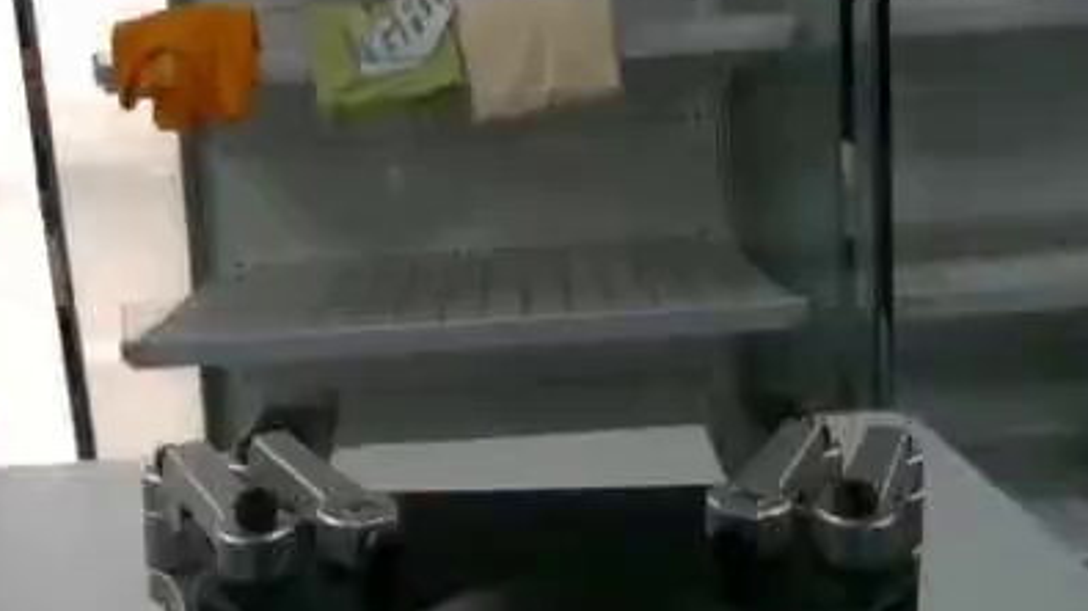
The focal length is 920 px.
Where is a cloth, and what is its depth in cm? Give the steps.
Pixel: (532, 26)
Endpoints: (465, 60), (612, 35)
Span in pixels = √((612 − 465)² + (60 − 35)²) = 149 px
Real span ≈ 18.6 cm
Distance from the camera = focal length × real span ÷ span in pixels = 920 × 18.6 ÷ 149 = 114.8 cm
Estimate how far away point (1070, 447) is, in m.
1.49
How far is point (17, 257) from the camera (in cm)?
183.5
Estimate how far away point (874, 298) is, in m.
1.08
